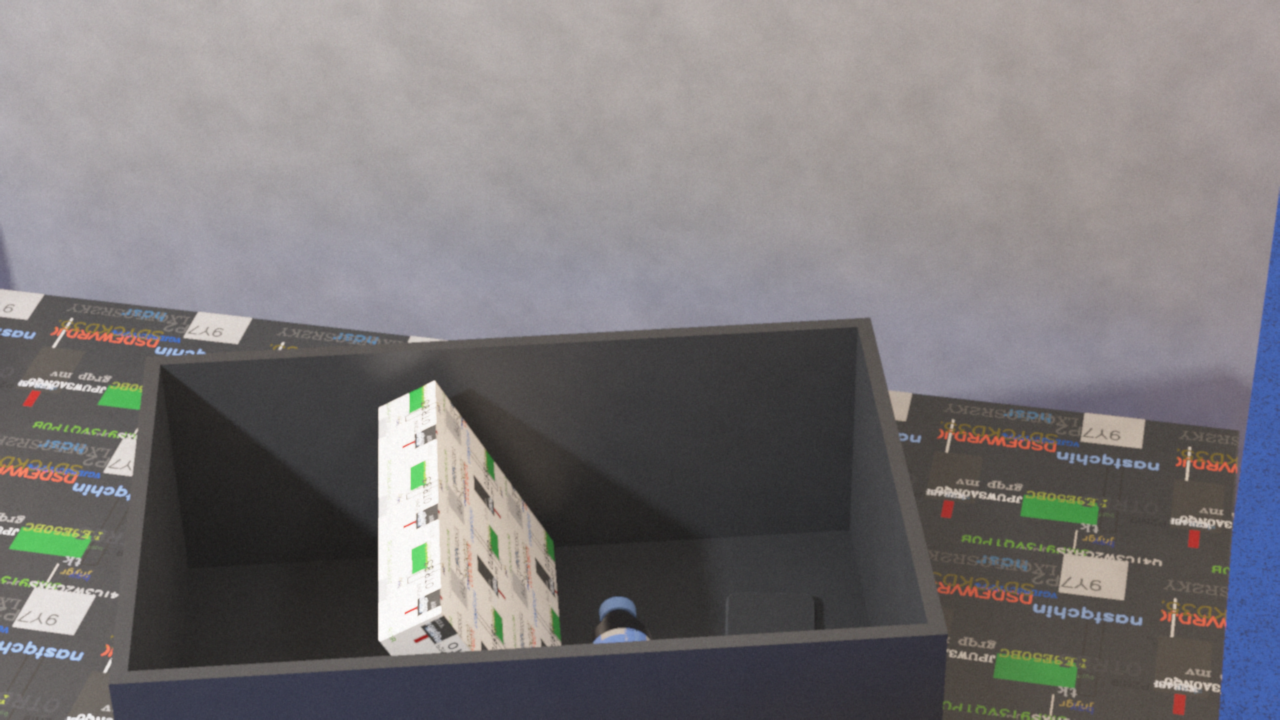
Looking at this photo, what's the depth of the box at (455, 540)? Tell me briefly.
Estimated at 2.21 m.

Identify whichever of the point at (624, 605) and the point at (895, 272) lies farther from the camera. Answer in a sentence.
The point at (895, 272) is further.

Where along the depth axis is the point at (360, 383), counting from the camera? Tell me briefly.
Maybe 2.36 m.

What is the Euclidean distance between the box at (455, 540) and the point at (877, 617)? Tell me briefly.
0.37 m

Depth to the point at (607, 466), please. Tell me briefly.
Looks like 2.43 m.

depth of the point at (238, 611)
Tell me briefly.
Estimated at 2.42 m.

